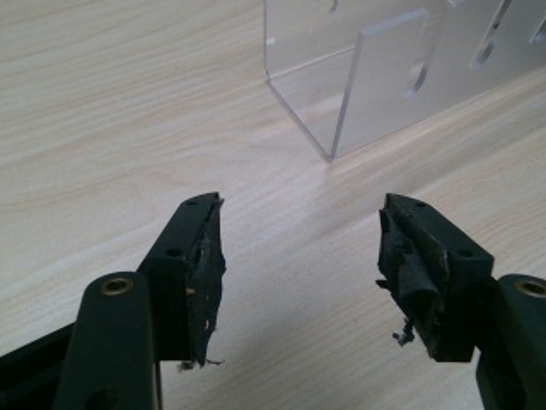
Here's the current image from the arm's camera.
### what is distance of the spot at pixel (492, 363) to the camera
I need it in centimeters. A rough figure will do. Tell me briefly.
The spot at pixel (492, 363) has a depth from the camera of 7 cm.

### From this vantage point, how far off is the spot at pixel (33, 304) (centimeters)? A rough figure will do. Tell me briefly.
The spot at pixel (33, 304) appears at a camera distance of 15 cm.

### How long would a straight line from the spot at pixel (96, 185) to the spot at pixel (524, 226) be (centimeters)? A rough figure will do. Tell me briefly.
Going straight from the spot at pixel (96, 185) to the spot at pixel (524, 226) covers 20 cm.

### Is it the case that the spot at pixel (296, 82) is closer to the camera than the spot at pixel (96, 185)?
No

